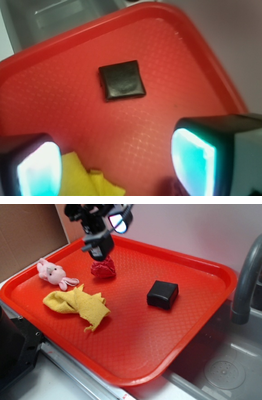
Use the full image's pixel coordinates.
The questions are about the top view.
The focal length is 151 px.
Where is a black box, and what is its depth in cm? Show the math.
Location: (121, 79)
Edge pixels: (101, 85), (140, 78)
Size in the image = sqrt((140 - 101)**2 + (85 - 78)**2) = 40 px
True size ~ 4.4 cm
Distance from the camera = focal length * true size / size in the image = 151 * 4.4 / 40 = 16.6 cm
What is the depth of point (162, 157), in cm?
16.8
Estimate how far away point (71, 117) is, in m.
0.177
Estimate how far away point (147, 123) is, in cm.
17.7
